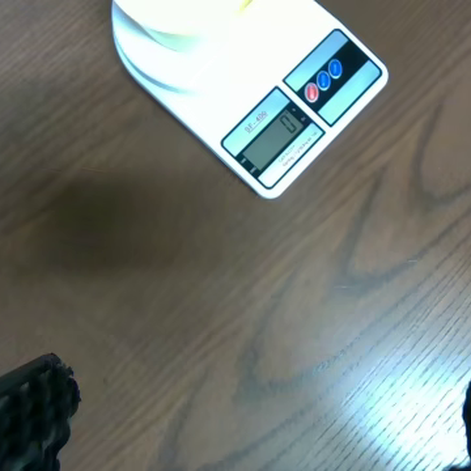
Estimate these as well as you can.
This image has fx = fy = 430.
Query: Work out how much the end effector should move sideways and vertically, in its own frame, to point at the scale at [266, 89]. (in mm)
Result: 7 left / 27 up
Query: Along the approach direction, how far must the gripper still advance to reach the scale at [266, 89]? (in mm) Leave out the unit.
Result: 288
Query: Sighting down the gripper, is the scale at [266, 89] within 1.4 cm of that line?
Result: no
